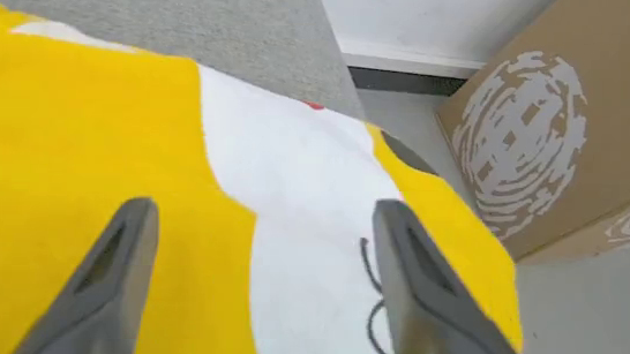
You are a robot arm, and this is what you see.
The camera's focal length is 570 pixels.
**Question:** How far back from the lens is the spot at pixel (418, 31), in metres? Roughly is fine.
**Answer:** It's 0.73 m away.

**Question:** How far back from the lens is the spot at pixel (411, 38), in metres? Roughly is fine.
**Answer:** It's 0.74 m away.

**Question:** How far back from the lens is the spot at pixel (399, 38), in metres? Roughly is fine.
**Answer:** It's 0.73 m away.

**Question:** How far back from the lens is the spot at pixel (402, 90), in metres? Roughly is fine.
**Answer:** It's 0.86 m away.

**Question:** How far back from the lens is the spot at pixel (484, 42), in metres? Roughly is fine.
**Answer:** It's 0.79 m away.

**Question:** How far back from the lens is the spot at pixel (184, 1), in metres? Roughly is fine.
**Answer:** It's 0.24 m away.

